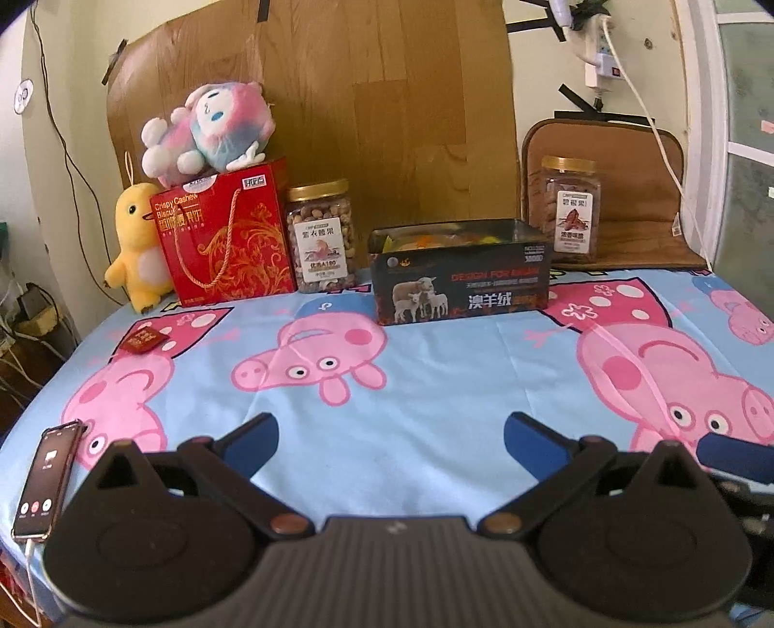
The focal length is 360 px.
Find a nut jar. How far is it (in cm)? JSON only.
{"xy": [322, 237], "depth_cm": 46.9}
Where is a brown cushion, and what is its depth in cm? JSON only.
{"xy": [629, 193], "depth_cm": 54.0}
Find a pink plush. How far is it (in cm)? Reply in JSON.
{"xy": [213, 128], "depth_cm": 39.8}
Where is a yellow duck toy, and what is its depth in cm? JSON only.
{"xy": [136, 247], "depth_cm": 46.5}
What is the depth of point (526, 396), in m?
0.28
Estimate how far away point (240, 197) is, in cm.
43.8
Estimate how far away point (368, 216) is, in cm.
59.9
